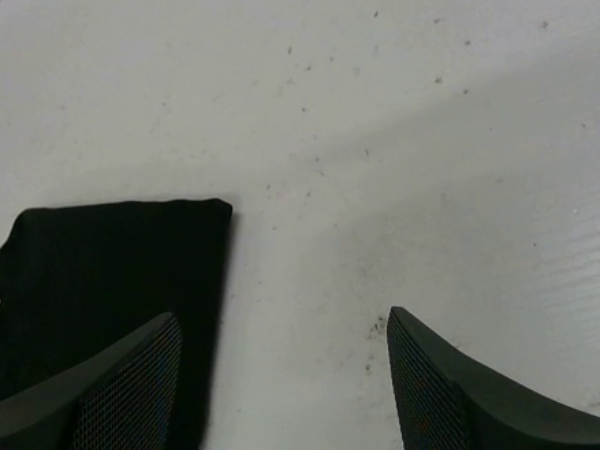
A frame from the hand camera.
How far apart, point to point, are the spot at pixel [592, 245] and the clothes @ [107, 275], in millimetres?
257
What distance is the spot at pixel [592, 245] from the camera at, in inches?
7.2
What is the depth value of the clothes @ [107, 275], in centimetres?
32.0
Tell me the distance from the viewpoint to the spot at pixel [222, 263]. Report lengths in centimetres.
28.1
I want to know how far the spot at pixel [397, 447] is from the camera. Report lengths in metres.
0.205
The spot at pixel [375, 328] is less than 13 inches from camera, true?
yes
